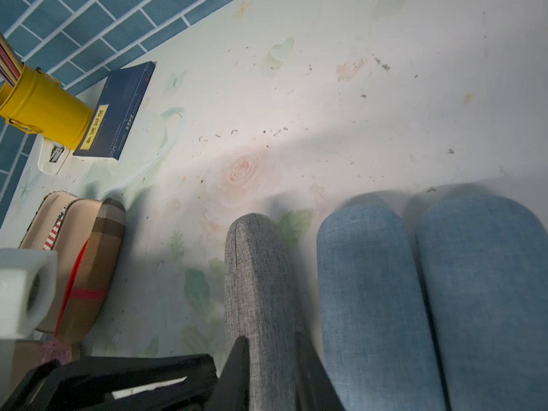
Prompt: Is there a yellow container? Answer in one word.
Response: Yes

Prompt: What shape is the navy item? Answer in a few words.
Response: A flat rectangle.

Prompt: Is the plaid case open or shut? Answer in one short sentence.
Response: The plaid case is open.

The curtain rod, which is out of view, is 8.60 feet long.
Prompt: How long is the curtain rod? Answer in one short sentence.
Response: The curtain rod is 8.60 feet long.

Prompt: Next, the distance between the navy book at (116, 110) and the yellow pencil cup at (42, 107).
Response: approximately 4.4 in

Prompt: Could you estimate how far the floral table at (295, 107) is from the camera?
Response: approximately 10.4 in

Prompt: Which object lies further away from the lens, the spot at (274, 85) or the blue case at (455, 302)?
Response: the spot at (274, 85)

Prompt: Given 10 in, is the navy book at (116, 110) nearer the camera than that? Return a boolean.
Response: false

